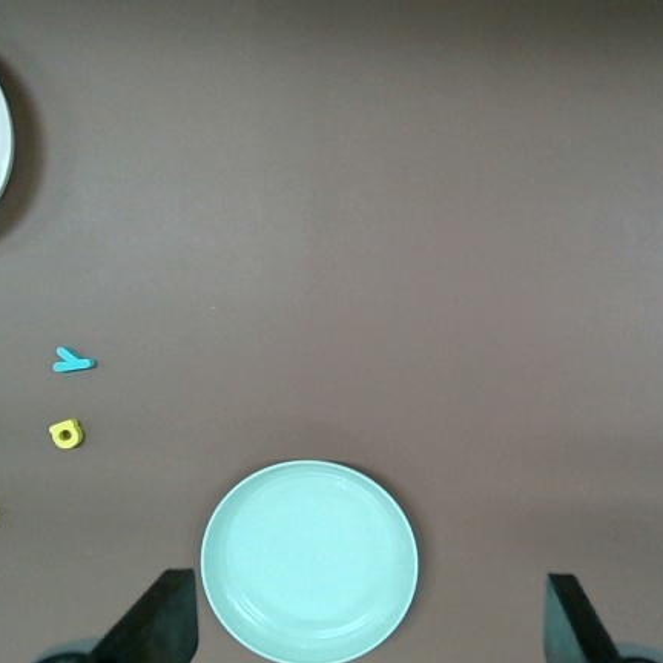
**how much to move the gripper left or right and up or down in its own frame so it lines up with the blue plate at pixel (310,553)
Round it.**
Left 8 cm and down 16 cm.

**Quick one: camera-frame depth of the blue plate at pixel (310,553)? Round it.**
Roughly 56 cm.

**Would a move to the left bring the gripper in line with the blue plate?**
Yes.

